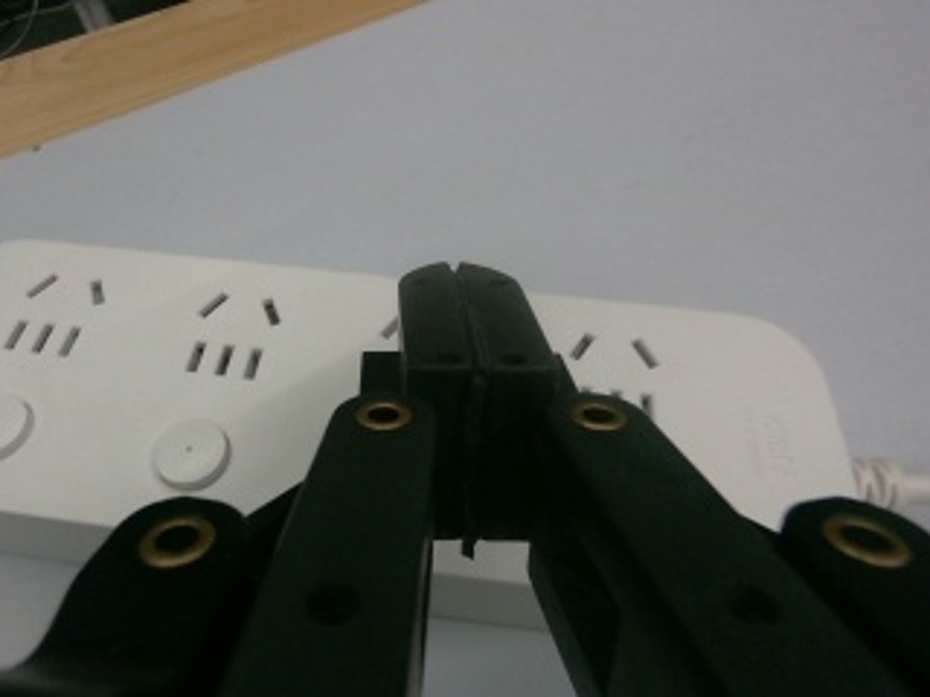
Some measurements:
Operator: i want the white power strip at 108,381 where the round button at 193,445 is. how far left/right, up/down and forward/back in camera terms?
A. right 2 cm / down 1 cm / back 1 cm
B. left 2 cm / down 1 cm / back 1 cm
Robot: A
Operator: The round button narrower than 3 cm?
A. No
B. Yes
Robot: B
